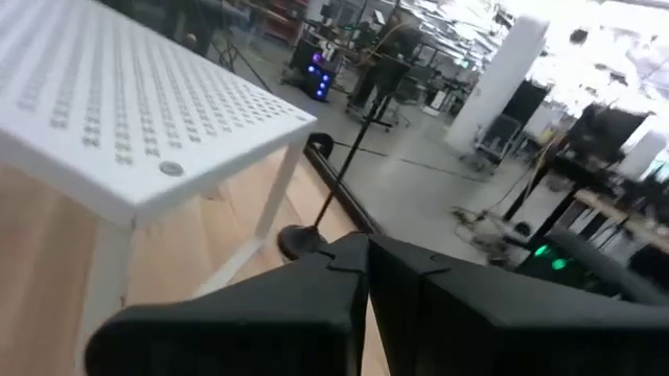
Prompt: camera to point (464,193) distance pls
Response: ~4.43 meters

Prompt: From where this photo was taken, how far away is point (229,219)?
Response: ~0.39 meters

Prompt: Quick one: depth of point (36,262)?
Response: ~0.25 meters

Prompt: is point (581,26) nearer to camera compared to point (123,157)
Response: no

Prompt: What's the 3D distance point (615,106) to point (464,193)?
Response: ~1.85 meters

Prompt: Find the distance between point (342,24) and the camera.
Response: ~5.04 meters

Prompt: Point (615,106) closer than 2 meters to the lens?
Response: no

Prompt: Any idea how far point (36,262) is from point (123,157)?
Response: ~0.19 meters

